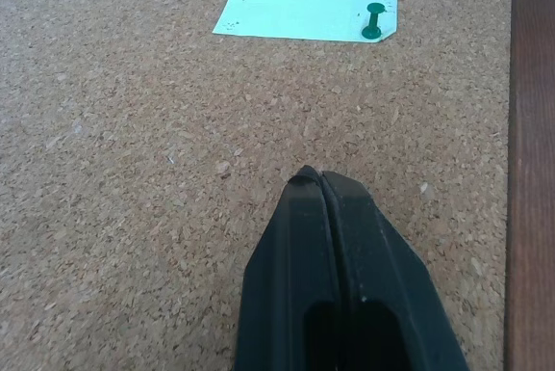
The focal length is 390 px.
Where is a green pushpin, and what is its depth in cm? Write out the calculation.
Location: (372, 21)
Opposite edges: (370, 38), (376, 3)
Apparent span = sqrt((376 - 370)^2 + (38 - 3)^2) = 36 px
Actual span ≈ 1.4 cm
Depth = focal length * actual span / apparent span = 390 * 1.4 / 36 = 15.2 cm
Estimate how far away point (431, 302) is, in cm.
6.3
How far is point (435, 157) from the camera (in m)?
0.114
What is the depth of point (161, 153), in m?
0.124
